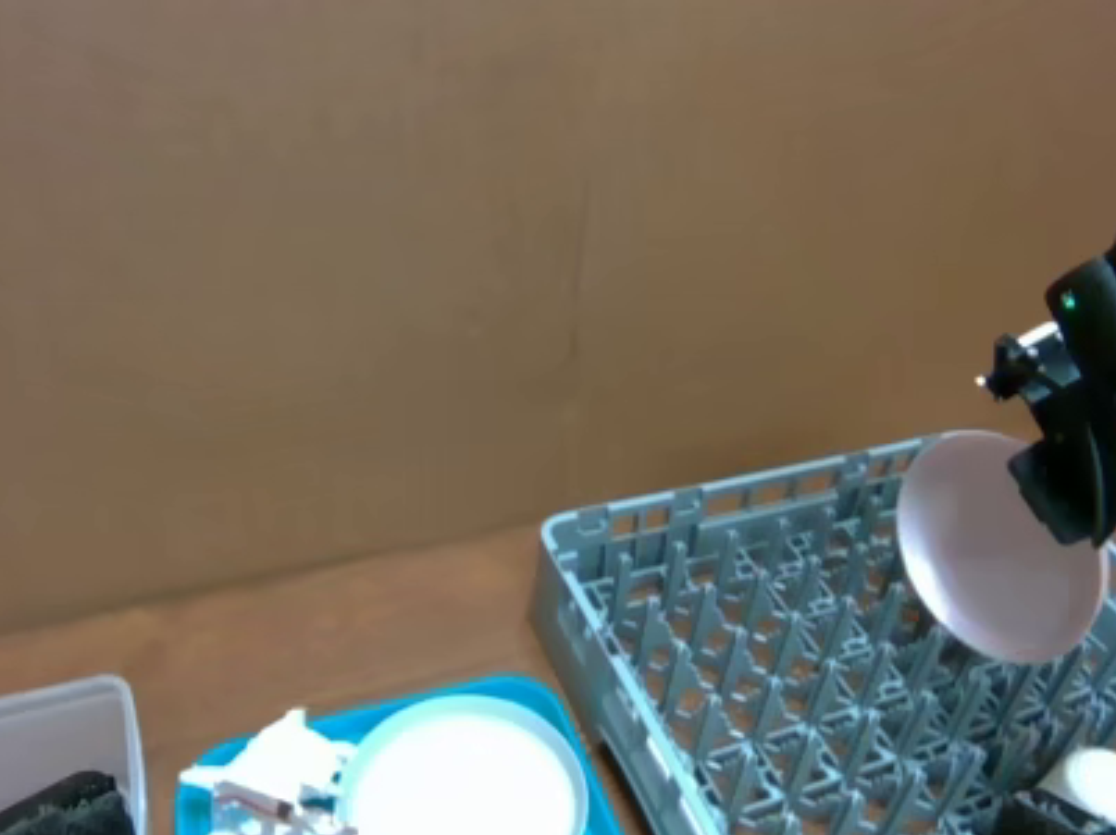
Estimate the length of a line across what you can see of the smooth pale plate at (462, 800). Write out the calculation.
Actual size ≈ 18.4 cm
Opposite edges: (340, 807), (587, 807)
Size in the image = 587 − 340 = 247 px
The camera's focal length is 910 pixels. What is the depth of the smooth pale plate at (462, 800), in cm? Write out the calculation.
Depth = focal length × actual size ÷ size in the image = 910 × 18.4 ÷ 247 = 67.8 cm
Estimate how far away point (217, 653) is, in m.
0.791
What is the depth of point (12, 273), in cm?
62.5
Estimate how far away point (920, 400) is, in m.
1.046
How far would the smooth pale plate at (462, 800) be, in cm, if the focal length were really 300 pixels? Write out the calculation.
Depth = focal length × actual size ÷ size in the image = 300 × 18.4 ÷ 247 = 22.3 cm
